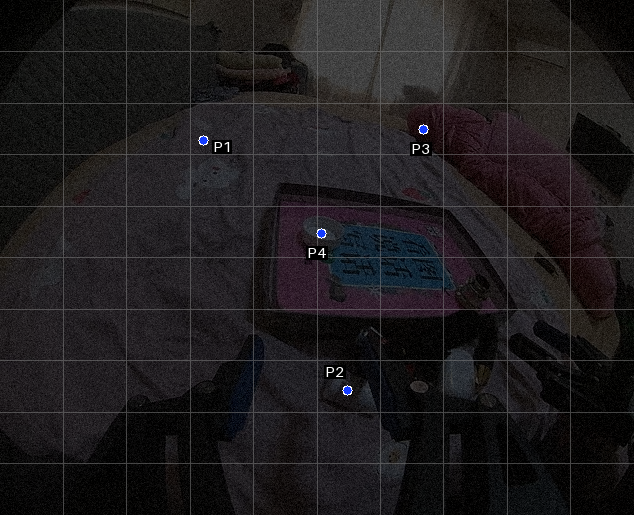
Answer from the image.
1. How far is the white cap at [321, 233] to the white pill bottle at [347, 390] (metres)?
roughly 0.189 metres
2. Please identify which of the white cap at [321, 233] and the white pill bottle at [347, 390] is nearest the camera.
Should be the white pill bottle.
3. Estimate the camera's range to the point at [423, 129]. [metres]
Around 0.901 metres.
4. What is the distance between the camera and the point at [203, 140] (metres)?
About 0.473 metres.
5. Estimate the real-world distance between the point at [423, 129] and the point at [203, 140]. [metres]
Around 0.959 metres.
